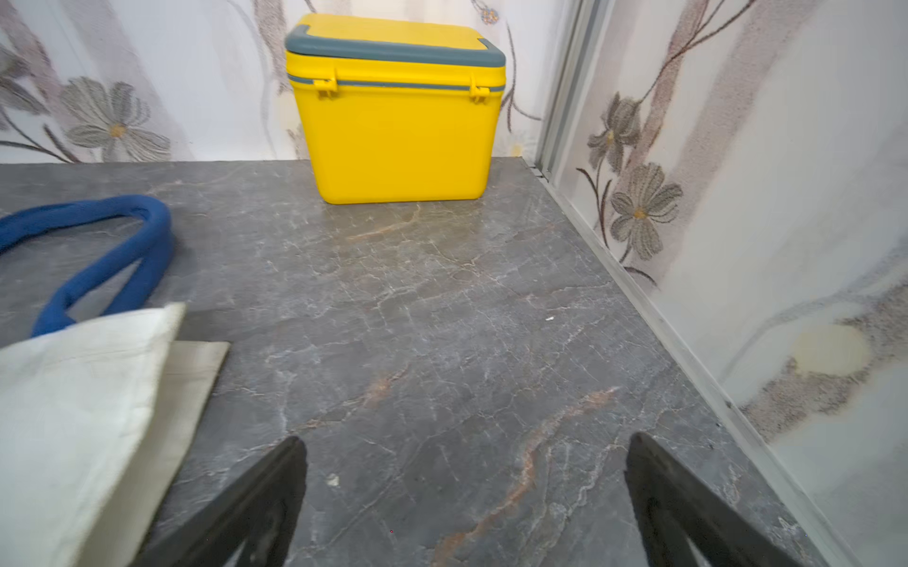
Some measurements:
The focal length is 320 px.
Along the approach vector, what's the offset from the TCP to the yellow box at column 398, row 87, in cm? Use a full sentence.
Depth-wise, along the approach, the yellow box at column 398, row 87 lies in front of the fingers by 29 cm.

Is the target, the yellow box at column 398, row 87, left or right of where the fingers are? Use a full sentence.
To line up with the yellow box at column 398, row 87, the gripper must shift left.

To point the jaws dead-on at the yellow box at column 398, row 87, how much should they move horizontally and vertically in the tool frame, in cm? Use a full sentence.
The in-plane displacement from the gripper axis to the yellow box at column 398, row 87 amounts to 6 cm left and 10 cm up.

